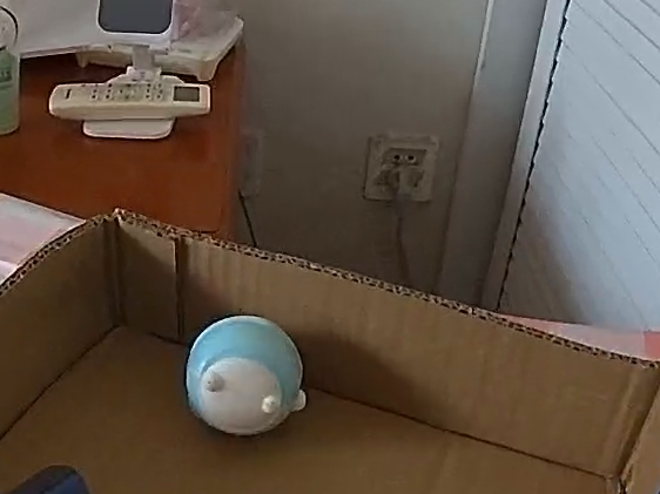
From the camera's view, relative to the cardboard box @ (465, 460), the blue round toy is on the left.
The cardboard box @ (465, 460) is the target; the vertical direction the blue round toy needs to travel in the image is down.
